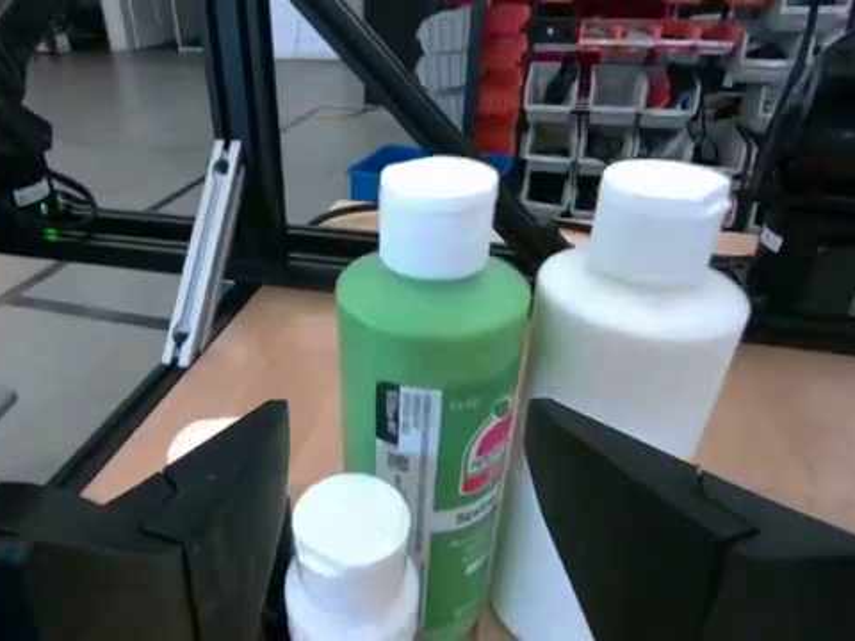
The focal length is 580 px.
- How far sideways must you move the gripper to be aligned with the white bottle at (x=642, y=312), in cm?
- Close to 6 cm to the right.
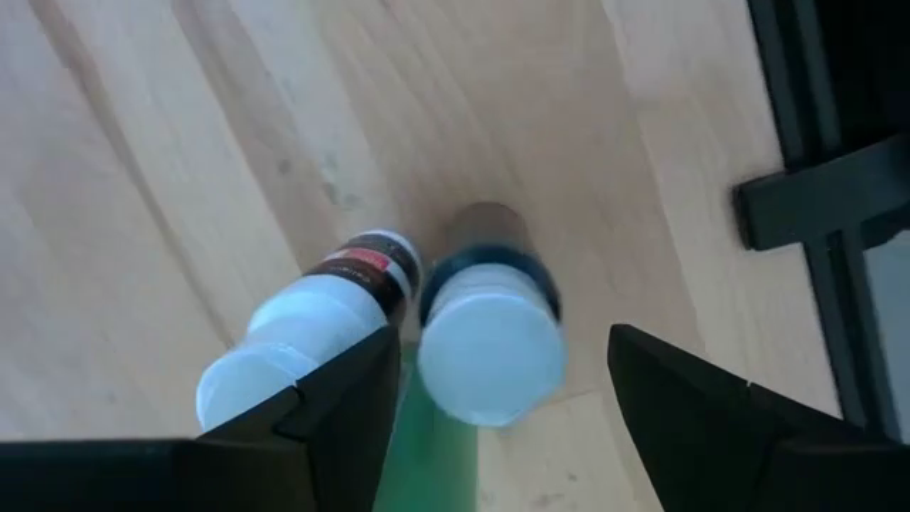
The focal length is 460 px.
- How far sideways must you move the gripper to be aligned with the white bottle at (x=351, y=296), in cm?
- Close to 4 cm to the left.
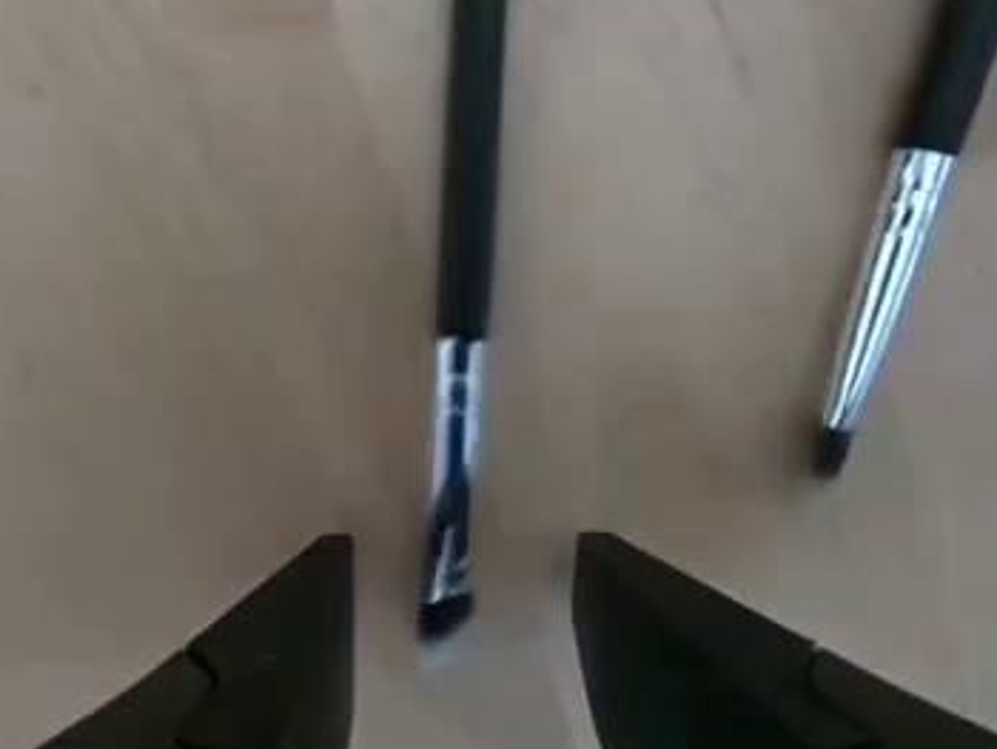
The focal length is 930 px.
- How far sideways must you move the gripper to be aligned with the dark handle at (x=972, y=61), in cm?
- Close to 5 cm to the right.
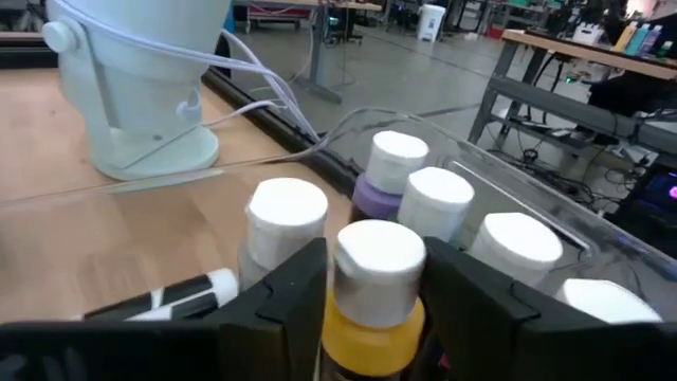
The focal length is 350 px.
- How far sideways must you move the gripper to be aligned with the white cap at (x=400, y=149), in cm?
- Close to 2 cm to the right.
